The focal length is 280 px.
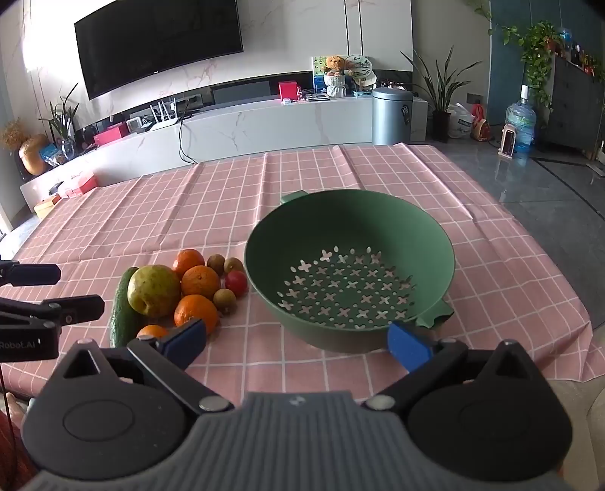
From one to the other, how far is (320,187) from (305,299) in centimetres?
25.9

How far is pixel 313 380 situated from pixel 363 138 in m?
1.80

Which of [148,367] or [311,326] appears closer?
[148,367]

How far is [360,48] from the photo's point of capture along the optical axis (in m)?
1.55

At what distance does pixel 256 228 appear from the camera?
286 mm

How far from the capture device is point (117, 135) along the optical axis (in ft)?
5.45

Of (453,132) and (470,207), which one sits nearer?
(470,207)

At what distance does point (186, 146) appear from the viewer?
1687 mm

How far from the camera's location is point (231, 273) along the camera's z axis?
0.32m

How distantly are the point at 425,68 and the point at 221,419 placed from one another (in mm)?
2277

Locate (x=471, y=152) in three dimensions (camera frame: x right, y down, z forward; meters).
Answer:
(1.229, -0.727, 1.649)

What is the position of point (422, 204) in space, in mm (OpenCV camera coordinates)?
(208, -84, 438)

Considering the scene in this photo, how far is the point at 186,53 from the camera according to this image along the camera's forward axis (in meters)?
1.39

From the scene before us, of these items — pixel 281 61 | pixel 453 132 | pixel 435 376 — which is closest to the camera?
pixel 435 376

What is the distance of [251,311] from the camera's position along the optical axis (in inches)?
12.15

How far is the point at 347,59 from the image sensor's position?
5.186ft

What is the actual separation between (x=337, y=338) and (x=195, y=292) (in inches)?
6.87

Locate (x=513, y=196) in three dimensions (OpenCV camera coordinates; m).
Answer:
(1.177, -0.318, 1.201)

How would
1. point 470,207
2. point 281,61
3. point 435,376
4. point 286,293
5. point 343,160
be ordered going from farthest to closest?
point 281,61 > point 343,160 > point 470,207 > point 286,293 > point 435,376

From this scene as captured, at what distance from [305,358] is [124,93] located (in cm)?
224.1

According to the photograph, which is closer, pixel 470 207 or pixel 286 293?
pixel 286 293

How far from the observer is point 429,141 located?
5.865 feet

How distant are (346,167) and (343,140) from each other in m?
1.35
